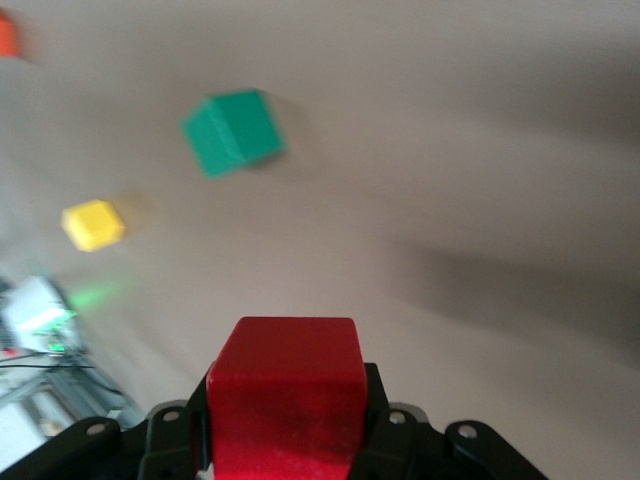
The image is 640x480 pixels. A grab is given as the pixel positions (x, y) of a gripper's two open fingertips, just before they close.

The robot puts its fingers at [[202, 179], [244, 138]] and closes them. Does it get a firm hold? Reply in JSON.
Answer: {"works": false, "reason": "finger_hits_object"}

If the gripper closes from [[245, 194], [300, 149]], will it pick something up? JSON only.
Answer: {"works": false, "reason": "slips"}

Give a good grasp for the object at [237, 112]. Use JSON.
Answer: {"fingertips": [[229, 179], [239, 75]]}

